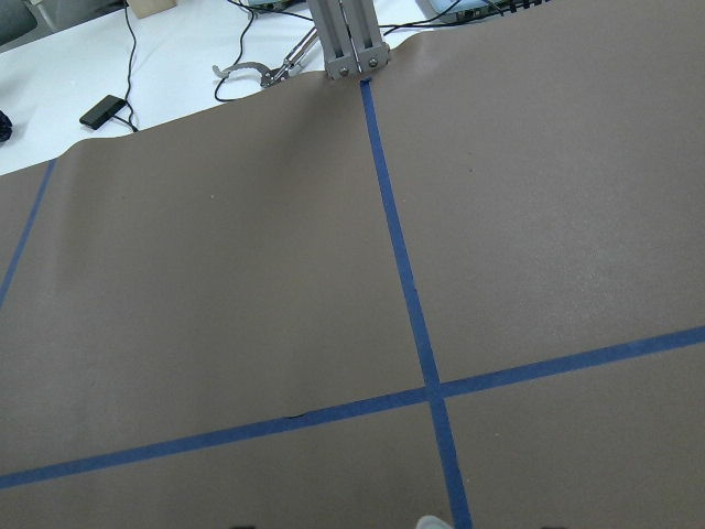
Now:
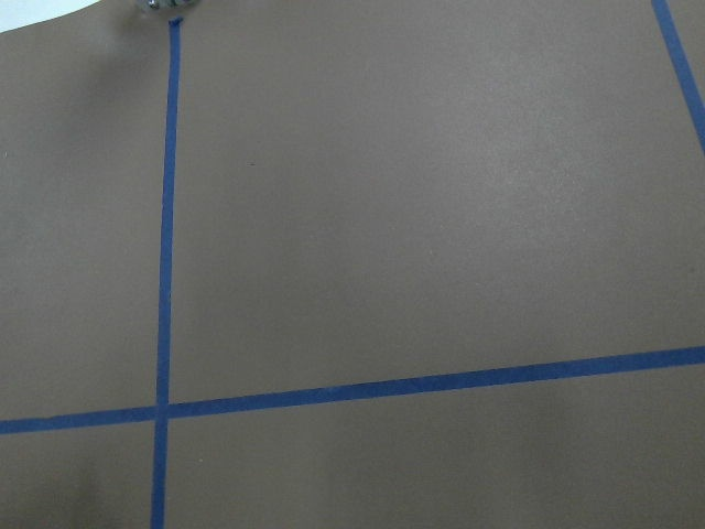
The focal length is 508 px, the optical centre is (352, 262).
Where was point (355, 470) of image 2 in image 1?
[692, 419]
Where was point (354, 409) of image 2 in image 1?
[665, 359]
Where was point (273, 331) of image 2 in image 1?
[542, 299]
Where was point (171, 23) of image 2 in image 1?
[362, 82]
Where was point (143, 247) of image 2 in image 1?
[374, 247]
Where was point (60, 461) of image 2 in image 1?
[320, 458]
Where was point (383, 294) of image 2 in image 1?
[655, 251]
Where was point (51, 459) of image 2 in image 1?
[308, 457]
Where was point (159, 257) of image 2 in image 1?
[393, 253]
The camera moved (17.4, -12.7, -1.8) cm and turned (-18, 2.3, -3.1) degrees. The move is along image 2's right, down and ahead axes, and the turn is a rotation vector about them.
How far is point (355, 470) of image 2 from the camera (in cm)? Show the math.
Same point in image 1: (692, 419)
Lens distortion: small
Without the rotation = (692, 419) rotated by (18, -2.3, 3.1) degrees = (644, 269)
Shift in x = 644 - 355 = 289 px
Pixels from centre = 644 - 352 = 292 px
Depth = (focal length * move right - pixels from centre * move ahead) / shift = (508 * 17.4 - 292 * (-1.8)) / 289 = (8839.2 - (-525.6)) / 289 = 9364.8 / 289 = 32.4 cm
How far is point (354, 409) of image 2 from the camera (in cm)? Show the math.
Same point in image 1: (665, 359)
Lens distortion: small
Without the rotation = (665, 359) rotated by (18, -2.3, 3.1) degrees = (632, 213)
Shift in x = 632 - 354 = 278 px
Pixels from centre = 632 - 352 = 280 px
Depth = (focal length * move right - pixels from centre * move ahead) / shift = (508 * 17.4 - 280 * (-1.8)) / 278 = (8839.2 - (-504)) / 278 = 9343.2 / 278 = 33.6 cm
